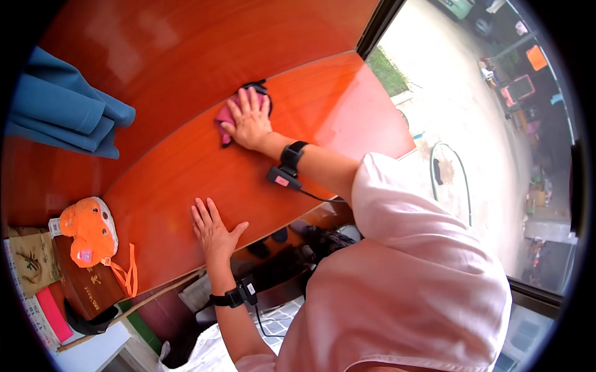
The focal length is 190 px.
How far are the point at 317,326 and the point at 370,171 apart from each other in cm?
23.9

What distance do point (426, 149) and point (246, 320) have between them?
209.2 cm

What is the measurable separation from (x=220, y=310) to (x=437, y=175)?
2150mm

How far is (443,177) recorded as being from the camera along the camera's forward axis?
5.265 ft

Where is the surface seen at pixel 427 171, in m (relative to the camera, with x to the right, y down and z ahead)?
(1.364, -0.169, 1.574)

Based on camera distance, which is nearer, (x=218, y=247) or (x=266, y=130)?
(x=218, y=247)

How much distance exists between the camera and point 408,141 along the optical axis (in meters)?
0.455

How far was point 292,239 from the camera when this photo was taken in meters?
1.287

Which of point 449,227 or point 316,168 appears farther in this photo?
point 316,168

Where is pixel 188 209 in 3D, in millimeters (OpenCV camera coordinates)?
(-258, 52, 423)

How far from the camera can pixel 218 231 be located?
1.225ft

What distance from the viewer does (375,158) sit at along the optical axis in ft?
0.879

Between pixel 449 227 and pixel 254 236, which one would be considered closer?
pixel 449 227

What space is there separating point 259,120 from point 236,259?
1.088m

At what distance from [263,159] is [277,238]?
907 millimetres

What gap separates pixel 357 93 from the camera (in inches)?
18.07

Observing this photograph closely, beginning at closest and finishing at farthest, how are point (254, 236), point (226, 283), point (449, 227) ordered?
point (449, 227)
point (226, 283)
point (254, 236)

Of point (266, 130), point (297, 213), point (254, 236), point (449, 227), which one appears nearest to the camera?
point (449, 227)

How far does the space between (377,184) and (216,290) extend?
0.334 metres

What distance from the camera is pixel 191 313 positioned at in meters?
0.831

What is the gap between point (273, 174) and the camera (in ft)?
1.215

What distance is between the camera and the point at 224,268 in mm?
324

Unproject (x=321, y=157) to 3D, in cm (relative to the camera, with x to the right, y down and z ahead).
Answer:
(4.8, -5.2, 31.8)
